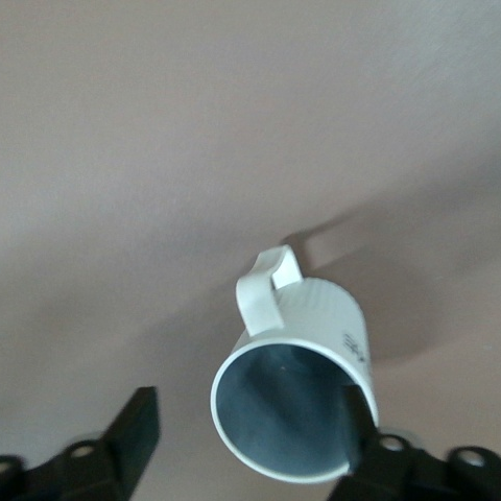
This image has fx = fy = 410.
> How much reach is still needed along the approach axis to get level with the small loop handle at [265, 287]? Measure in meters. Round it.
0.04 meters
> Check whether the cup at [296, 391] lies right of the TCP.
Yes
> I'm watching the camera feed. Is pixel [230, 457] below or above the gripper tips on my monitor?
Below
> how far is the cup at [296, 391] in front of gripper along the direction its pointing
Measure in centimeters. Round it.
8 centimeters
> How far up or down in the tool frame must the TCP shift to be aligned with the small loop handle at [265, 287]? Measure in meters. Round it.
0.04 meters up
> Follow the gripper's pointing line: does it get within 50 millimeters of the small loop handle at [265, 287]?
Yes
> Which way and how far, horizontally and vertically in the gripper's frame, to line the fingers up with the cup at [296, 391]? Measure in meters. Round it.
0.02 meters right; 0.04 meters down
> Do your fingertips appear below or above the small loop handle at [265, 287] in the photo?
Below
